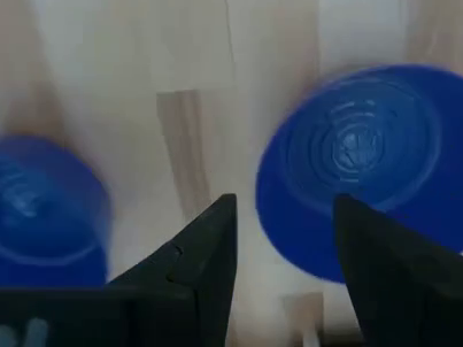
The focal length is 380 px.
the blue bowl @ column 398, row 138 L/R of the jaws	Right
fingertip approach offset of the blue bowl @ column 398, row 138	0.099 metres
